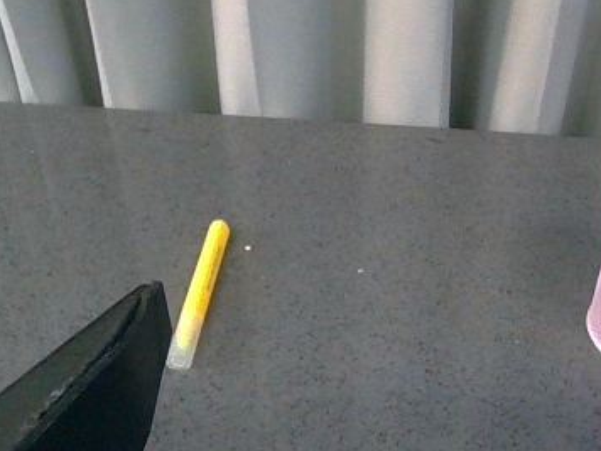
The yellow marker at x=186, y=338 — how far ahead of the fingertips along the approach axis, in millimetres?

Roughly 226 mm

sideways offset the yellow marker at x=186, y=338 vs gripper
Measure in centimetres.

12.1 cm left

